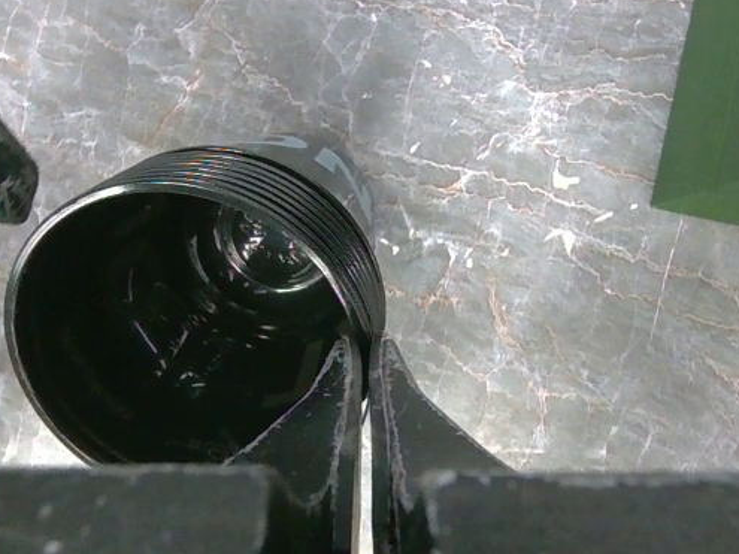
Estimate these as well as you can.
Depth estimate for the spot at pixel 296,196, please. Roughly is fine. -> 15 centimeters or so.
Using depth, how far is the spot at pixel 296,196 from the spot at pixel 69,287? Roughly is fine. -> Close to 6 centimeters.
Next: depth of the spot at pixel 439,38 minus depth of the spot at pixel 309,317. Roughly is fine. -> Roughly 5 centimeters farther from the camera.
